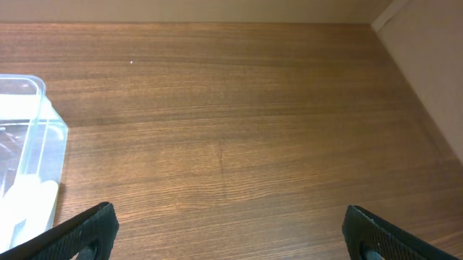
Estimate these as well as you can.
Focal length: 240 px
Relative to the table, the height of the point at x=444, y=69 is 0.06 m.
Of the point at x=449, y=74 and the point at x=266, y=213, the point at x=449, y=74 is higher.
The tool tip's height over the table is 0.26 m.
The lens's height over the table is 0.35 m.
